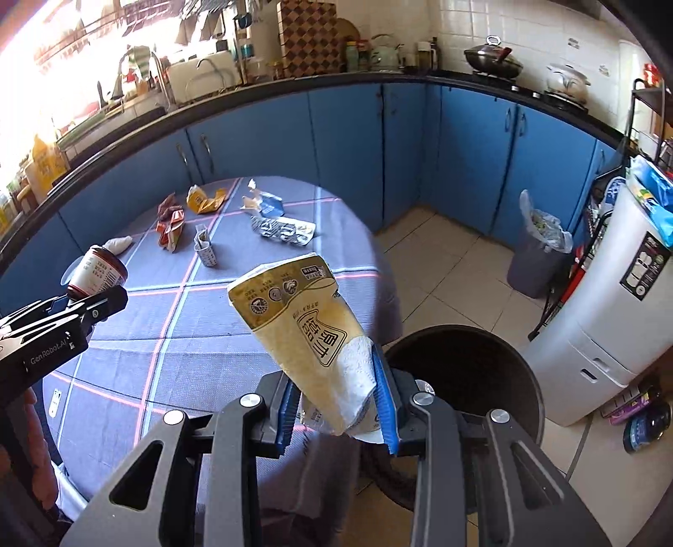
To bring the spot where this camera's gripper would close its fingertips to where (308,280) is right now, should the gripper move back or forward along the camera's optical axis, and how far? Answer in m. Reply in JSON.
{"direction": "back", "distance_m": 0.029}

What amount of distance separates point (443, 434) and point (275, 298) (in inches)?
2.74

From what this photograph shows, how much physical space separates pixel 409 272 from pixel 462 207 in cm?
51.4

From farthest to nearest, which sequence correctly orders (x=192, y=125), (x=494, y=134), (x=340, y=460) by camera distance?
(x=494, y=134) > (x=192, y=125) > (x=340, y=460)

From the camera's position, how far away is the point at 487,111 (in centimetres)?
78.8

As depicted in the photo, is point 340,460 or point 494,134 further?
point 494,134

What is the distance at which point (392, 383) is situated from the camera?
0.085 metres

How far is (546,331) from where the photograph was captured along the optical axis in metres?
0.599

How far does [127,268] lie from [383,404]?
441 mm

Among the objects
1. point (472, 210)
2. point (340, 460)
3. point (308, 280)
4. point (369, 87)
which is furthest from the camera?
point (472, 210)

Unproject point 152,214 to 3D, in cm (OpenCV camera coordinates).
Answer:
(-39.9, -15.3, 44.2)

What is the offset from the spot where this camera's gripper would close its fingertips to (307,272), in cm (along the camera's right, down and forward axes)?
(-1.3, -4.2, -2.8)

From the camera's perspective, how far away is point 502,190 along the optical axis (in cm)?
98.2

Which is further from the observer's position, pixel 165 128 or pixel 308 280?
pixel 165 128

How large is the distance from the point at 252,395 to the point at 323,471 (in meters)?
0.140

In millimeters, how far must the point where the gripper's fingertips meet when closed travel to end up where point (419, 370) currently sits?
254

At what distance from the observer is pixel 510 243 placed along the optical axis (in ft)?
3.618

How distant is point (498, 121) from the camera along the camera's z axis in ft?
2.558

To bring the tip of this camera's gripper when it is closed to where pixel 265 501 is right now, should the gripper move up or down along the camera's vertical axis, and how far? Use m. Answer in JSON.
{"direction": "down", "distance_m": 0.123}

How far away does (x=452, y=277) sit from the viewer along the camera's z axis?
1.064 m

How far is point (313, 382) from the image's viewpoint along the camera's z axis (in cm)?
9.0

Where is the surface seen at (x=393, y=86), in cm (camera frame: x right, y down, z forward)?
(23.0, -80.5, 79.6)

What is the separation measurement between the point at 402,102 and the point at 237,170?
0.773 meters

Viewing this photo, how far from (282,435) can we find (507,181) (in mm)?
1291

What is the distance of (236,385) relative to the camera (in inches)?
7.62

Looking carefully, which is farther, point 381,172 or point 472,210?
point 472,210

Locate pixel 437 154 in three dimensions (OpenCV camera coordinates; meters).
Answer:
(0.520, -0.677, 1.138)
